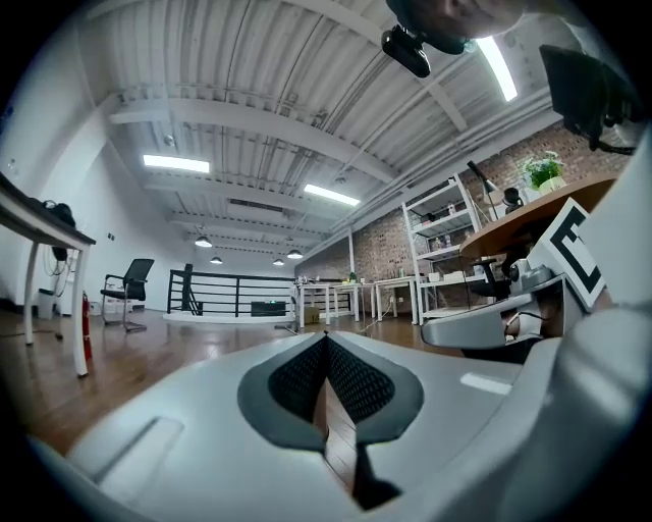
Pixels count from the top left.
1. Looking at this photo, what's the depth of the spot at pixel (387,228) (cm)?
It's roughly 349.3 cm from the lens.
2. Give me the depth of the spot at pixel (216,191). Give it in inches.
Maybe 109.7 in.
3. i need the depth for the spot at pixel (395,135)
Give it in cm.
That's 208.3 cm.
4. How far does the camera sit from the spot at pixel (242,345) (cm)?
It's about 140.7 cm away.
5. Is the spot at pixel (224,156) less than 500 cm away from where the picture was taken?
yes
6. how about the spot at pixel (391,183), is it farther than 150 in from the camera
no
